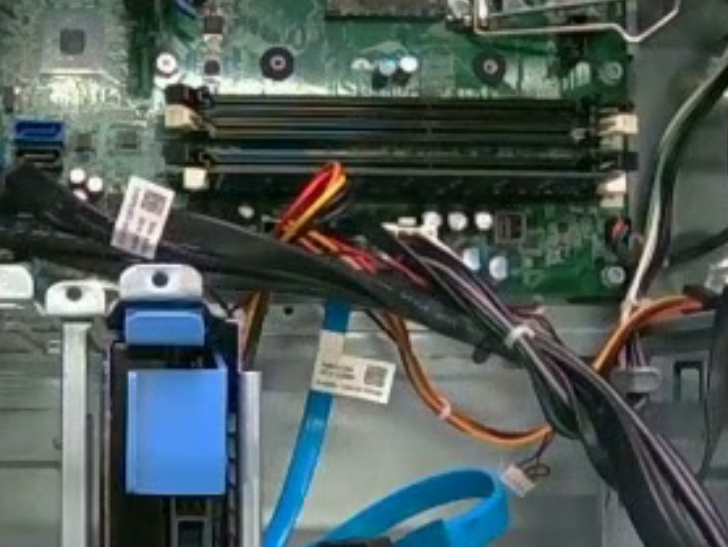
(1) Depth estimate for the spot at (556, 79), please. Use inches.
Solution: Approximately 15.5in
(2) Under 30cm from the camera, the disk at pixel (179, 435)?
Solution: Yes
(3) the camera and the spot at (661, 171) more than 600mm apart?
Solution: No
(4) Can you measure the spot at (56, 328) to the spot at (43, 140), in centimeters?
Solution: Approximately 12.7cm
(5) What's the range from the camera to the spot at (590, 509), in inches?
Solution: Approximately 15.5in
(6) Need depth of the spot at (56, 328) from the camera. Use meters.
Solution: Approximately 0.240m
